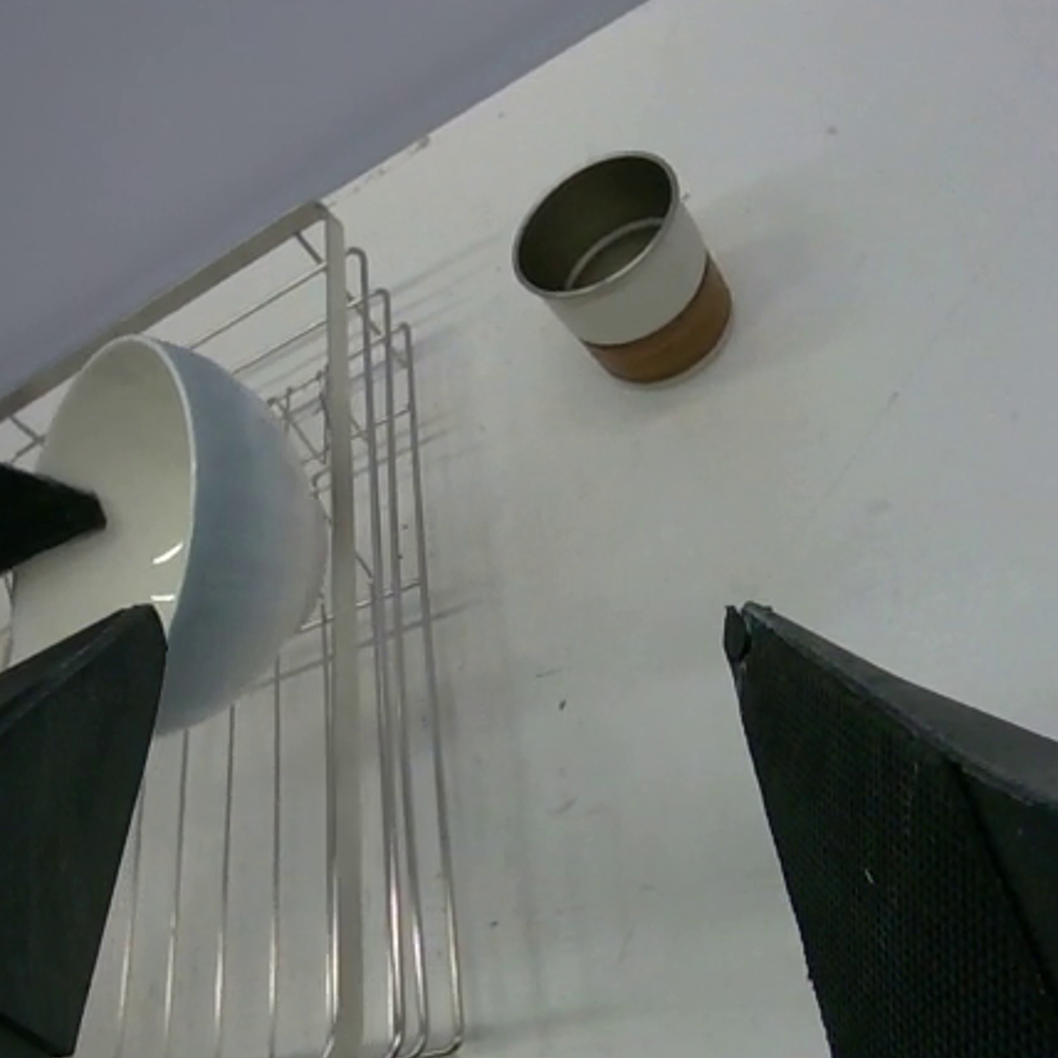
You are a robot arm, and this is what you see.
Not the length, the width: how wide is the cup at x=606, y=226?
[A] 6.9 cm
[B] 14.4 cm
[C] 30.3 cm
A
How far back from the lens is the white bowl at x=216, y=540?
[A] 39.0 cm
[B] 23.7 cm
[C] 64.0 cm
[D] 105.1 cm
B
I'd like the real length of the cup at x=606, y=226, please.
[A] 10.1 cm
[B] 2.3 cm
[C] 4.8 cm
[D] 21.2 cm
A
